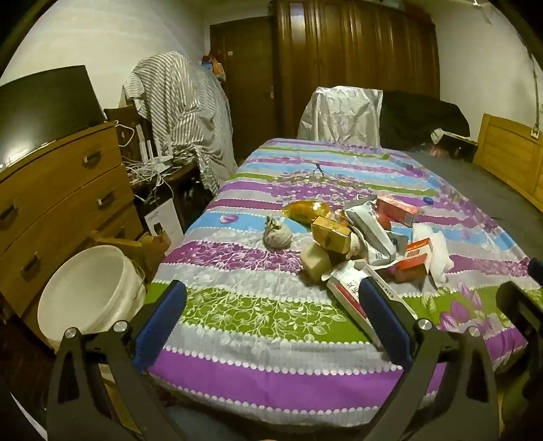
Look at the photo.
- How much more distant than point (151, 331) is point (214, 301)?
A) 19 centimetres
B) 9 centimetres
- A
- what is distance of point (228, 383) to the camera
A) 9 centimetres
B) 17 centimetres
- B
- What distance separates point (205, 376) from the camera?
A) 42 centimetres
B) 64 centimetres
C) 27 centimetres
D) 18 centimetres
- D
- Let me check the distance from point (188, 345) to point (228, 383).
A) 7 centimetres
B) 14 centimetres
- A
